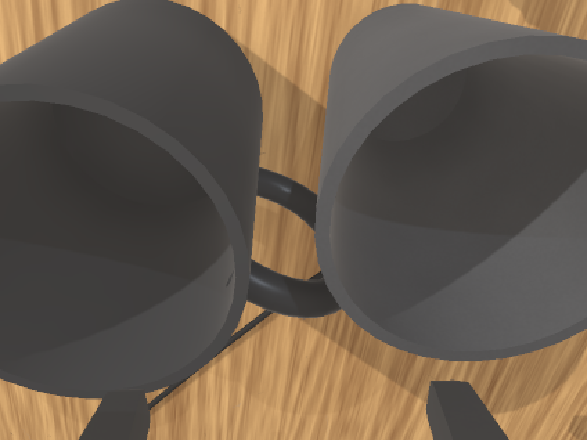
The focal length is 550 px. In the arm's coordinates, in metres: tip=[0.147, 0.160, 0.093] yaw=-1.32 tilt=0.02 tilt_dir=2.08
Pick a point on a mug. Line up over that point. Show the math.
Mug: at (90, 206)
Spot straight below the gripper: (285, 296)
Offset right in the picture ≈ -0.070 m
Offset up in the picture ≈ -0.009 m (measured parallel to the ground, though from here the point appears above the landing spot)
Picture right, in the arm's axes = (cos(yaw), sin(yaw)) = (cos(-1.32), sin(-1.32)) = (0.248, -0.969)
Picture up, in the arm's axes = (-sin(yaw), cos(yaw)) = (0.969, 0.248)
Move = offset right × picture right + offset up × picture up = -0.070 × (0.248, -0.969) + (-0.009) × (0.969, 0.248) = (-0.026, 0.066) m
Target = tip + move = (0.147, 0.160) + (-0.026, 0.066) = (0.121, 0.226) m
Length of the move = √((-0.026)² + 0.066²) = 0.071 m
Lined up to begin with (within 0.02 m)? 0.071 ≥ 0.02, so no
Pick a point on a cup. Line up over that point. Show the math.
Cup: at (493, 181)
Spot straight below the gripper: (285, 296)
Offset right in the picture ≈ 0.062 m
Offset up in the picture ≈ 0.011 m
Picture right, in the arm's axes = (cos(yaw), sin(yaw)) = (cos(-1.32), sin(-1.32)) = (0.248, -0.969)
Picture up, in the arm's axes = (-sin(yaw), cos(yaw)) = (0.969, 0.248)
Move = offset right × picture right + offset up × picture up = 0.062 × (0.248, -0.969) + 0.011 × (0.969, 0.248) = (0.026, -0.057) m
Target = tip + move = (0.147, 0.160) + (0.026, -0.057) = (0.173, 0.103) m
Length of the move = √(0.026² + (-0.057)²) = 0.063 m
Lined up to begin with (within 0.02 m)? 0.063 ≥ 0.02, so no
